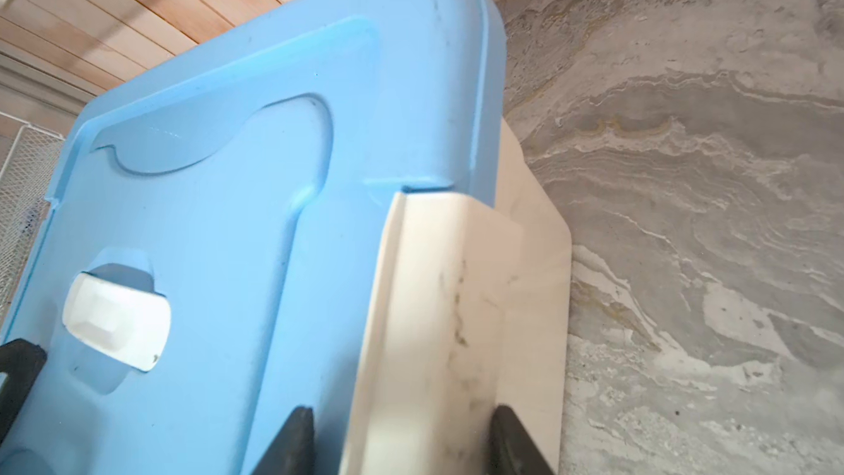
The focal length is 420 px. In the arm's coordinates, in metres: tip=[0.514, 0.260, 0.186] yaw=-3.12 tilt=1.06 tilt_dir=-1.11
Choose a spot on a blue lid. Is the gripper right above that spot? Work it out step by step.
Blue lid: at (217, 210)
Where the gripper would land: (594, 413)
Error right in the picture ≈ -0.071 m
Error up in the picture ≈ 0.065 m
Picture right, in the arm's axes = (cos(yaw), sin(yaw)) = (cos(-3.12), sin(-3.12)) = (-1.000, -0.022)
Picture up, in the arm's axes = (-sin(yaw), cos(yaw)) = (0.022, -1.000)
Move = error right × picture right + error up × picture up = -0.071 × (-1.000, -0.022) + 0.065 × (0.022, -1.000) = (0.072, -0.063) m
Goal = tip + move = (0.514, 0.260) + (0.072, -0.063) = (0.586, 0.197) m
Distance to move = √(0.072² + (-0.063)²) = 0.096 m
Lined up (within 0.02 m)? 0.096 ≥ 0.02, so no
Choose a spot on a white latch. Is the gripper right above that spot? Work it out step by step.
White latch: at (433, 316)
Where the gripper would land: (594, 413)
Error right in the picture ≈ 0.021 m (measured in the arm's xy plane; from this camera angle, the point appears left of the landing spot)
Error up in the picture ≈ 0.019 m
Picture right, in the arm's axes = (cos(yaw), sin(yaw)) = (cos(-3.12), sin(-3.12)) = (-1.000, -0.022)
Picture up, in the arm's axes = (-sin(yaw), cos(yaw)) = (0.022, -1.000)
Move = error right × picture right + error up × picture up = 0.021 × (-1.000, -0.022) + 0.019 × (0.022, -1.000) = (-0.021, -0.019) m
Goal = tip + move = (0.514, 0.260) + (-0.021, -0.019) = (0.493, 0.241) m
Distance to move = √((-0.021)² + (-0.019)²) = 0.028 m
Lined up (within 0.02 m)? 0.028 ≥ 0.02, so no
